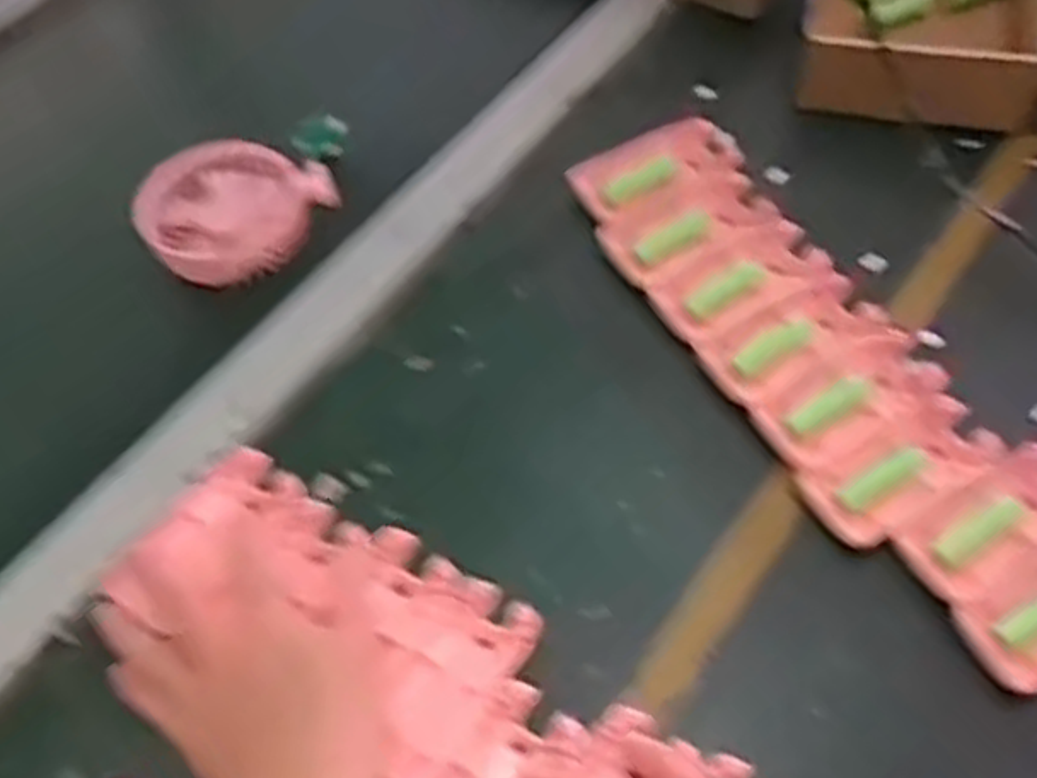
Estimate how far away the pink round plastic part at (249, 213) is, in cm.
65.5
